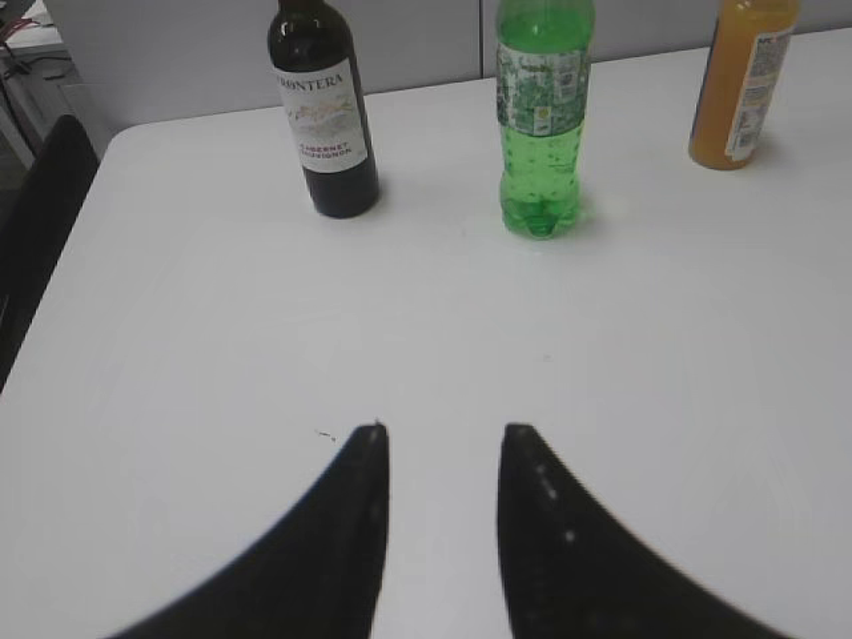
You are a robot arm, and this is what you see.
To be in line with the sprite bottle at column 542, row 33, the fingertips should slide 0.065 m right.
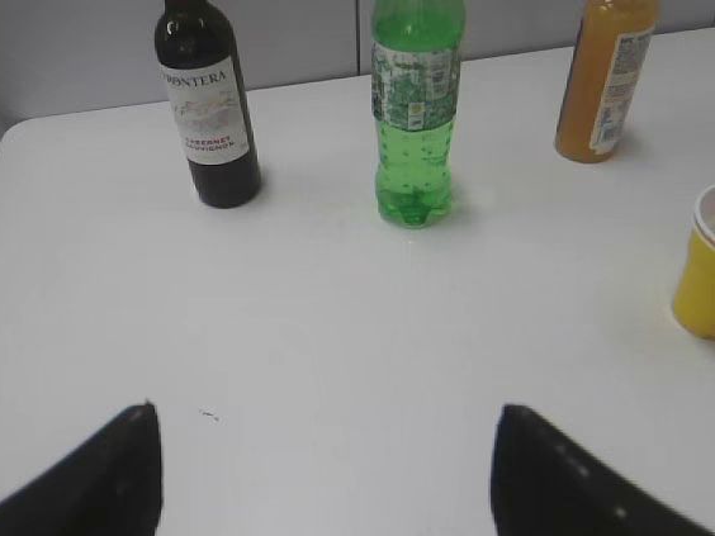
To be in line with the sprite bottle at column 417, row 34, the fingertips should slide 0.063 m right.
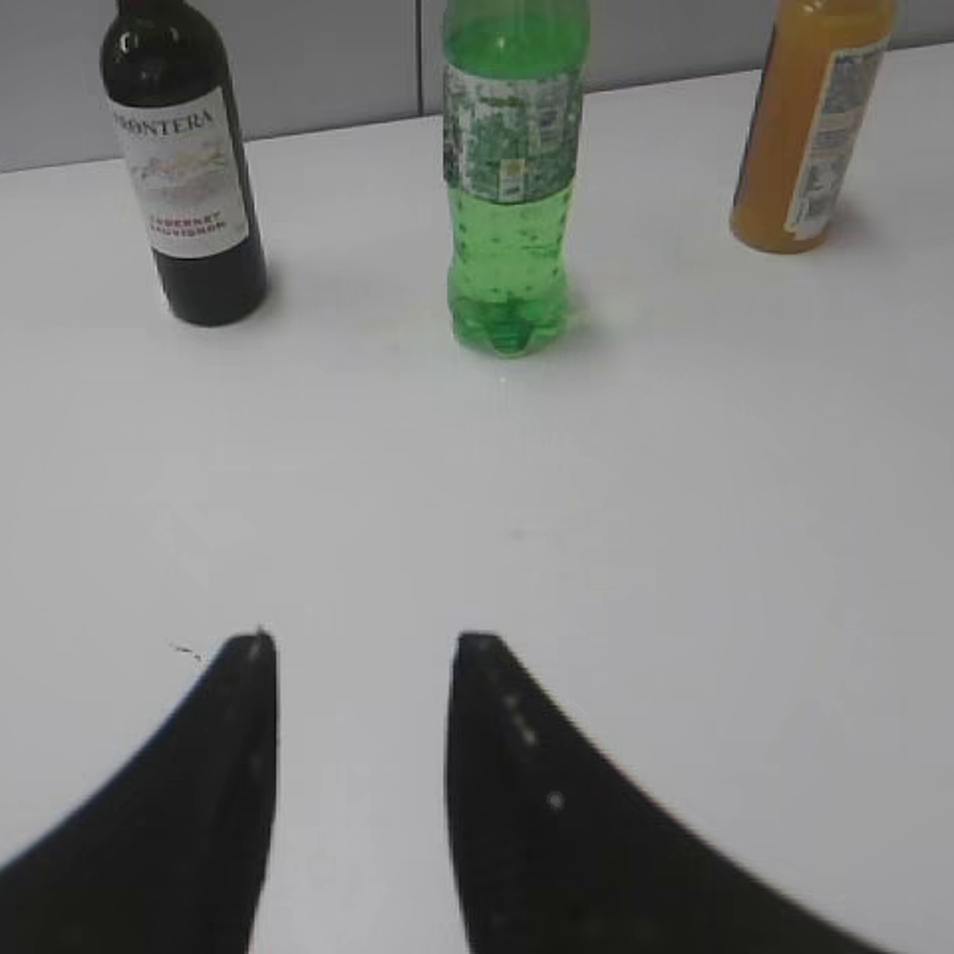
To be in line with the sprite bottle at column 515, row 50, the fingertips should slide 0.067 m right.
